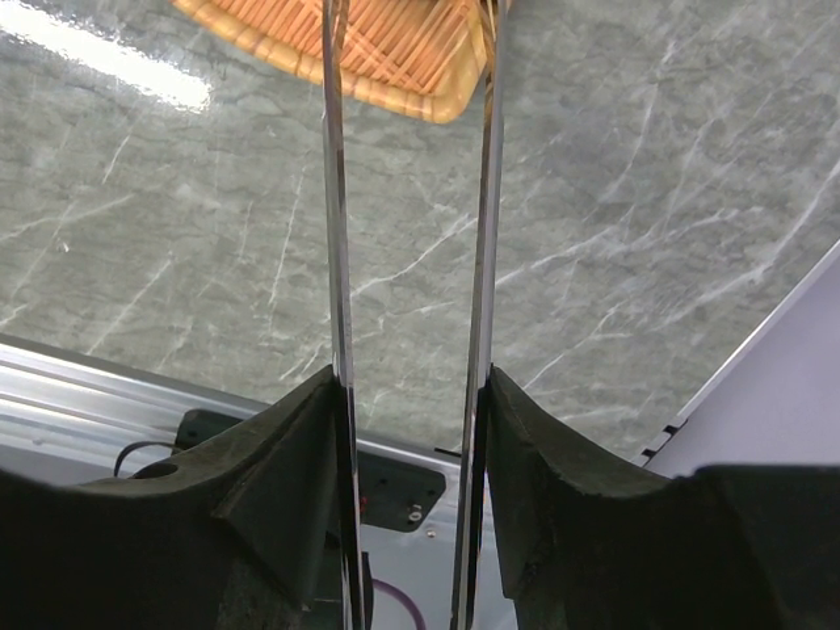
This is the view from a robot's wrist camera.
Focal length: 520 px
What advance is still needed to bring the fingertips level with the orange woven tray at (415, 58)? 142 millimeters
